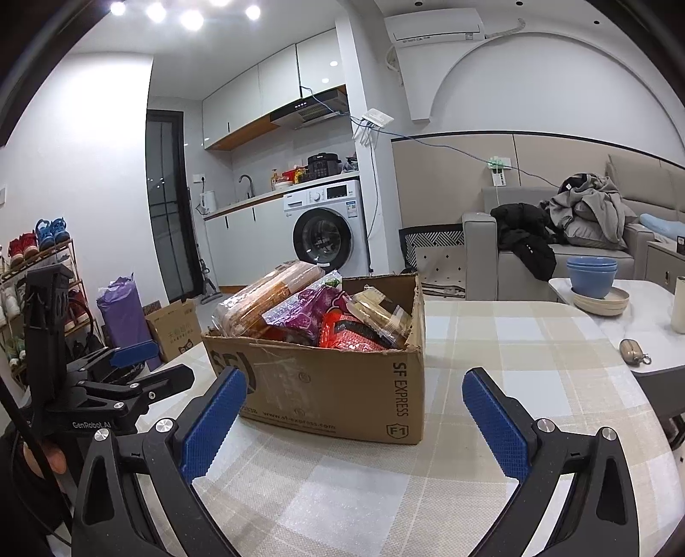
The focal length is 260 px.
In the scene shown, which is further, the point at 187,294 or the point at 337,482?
the point at 187,294

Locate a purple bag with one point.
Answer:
[308,317]

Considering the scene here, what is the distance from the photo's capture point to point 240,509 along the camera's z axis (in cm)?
14.3

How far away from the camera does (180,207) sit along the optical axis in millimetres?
2371

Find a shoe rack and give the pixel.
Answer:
(44, 255)

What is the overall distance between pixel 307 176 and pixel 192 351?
214.2 centimetres

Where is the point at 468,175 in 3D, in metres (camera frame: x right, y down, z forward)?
(1.087, -1.168, 2.152)

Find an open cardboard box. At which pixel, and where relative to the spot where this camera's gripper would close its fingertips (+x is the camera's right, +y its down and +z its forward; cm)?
(334,386), offset (-1.6, 3.1, 6.3)

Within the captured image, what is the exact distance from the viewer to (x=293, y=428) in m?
0.234

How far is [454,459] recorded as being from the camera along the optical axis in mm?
175

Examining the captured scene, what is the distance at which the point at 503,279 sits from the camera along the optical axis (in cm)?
138.7

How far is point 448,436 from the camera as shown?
0.661ft

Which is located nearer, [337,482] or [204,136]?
[337,482]

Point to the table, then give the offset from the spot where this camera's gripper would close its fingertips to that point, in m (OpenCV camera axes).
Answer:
[514,339], offset (0.232, 0.024, 0.201)

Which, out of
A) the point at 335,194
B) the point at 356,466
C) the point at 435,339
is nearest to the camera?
the point at 356,466

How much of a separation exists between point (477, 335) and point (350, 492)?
28.9 centimetres

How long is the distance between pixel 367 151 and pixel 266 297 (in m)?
2.088

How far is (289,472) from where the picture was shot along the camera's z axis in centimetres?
18.4

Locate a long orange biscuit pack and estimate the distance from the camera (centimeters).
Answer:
[266, 300], 24.3 centimeters

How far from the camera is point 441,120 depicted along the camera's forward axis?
209.7 cm

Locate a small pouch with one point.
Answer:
(634, 351)

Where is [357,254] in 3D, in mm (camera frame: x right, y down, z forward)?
(28, -360, 2186)

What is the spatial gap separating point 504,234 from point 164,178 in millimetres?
3211
